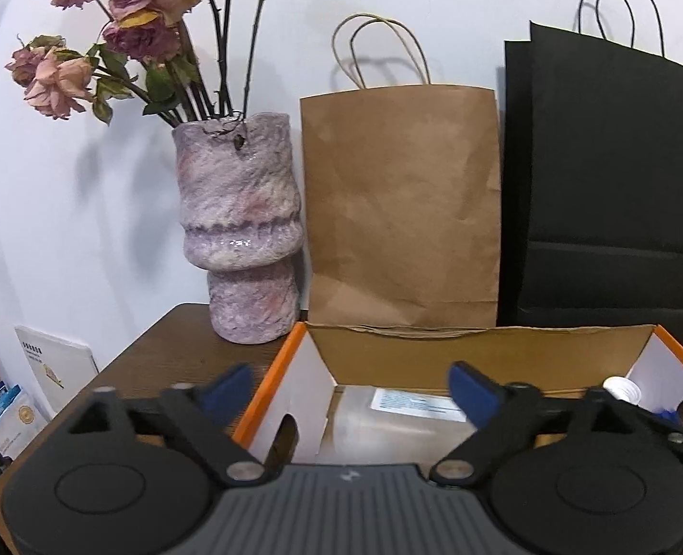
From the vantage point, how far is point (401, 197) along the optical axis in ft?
1.116

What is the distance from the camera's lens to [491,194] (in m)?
0.323

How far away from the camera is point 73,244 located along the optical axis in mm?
548

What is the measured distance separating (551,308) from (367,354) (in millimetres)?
182

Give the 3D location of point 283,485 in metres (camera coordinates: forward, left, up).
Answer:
(0.055, 0.011, -0.037)

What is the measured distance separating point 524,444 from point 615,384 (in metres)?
0.280

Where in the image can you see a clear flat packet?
[392, 419]

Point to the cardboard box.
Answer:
(478, 356)

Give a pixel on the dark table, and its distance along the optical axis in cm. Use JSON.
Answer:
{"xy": [162, 342], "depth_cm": 39.5}

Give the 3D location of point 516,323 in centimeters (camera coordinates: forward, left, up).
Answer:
(31.2, -16.7, -4.4)

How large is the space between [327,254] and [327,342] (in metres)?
0.129

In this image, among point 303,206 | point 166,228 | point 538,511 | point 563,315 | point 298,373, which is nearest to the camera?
point 538,511

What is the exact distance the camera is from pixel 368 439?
0.639 ft

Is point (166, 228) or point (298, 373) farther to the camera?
point (166, 228)

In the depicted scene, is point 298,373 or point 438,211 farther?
point 438,211

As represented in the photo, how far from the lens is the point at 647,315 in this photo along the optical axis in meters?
0.275

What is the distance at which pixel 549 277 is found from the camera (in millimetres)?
289

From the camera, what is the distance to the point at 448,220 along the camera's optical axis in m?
0.332

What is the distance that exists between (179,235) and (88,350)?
44.1 cm

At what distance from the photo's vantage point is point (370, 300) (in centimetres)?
38.1
